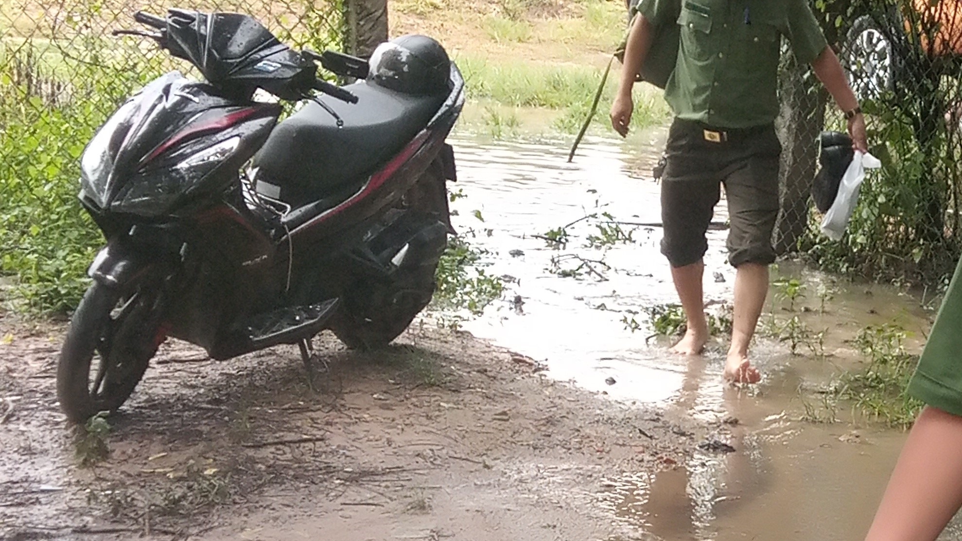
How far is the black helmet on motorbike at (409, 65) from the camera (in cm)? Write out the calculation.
Edge pixels: (368, 65), (451, 65)
Real size ≈ 29.2 cm
Size in the image = 451 - 368 = 83 px
Focal length ≈ 2060 px
Distance = focal length * real size / size in the image = 2060 * 29.2 / 83 = 724.7 cm
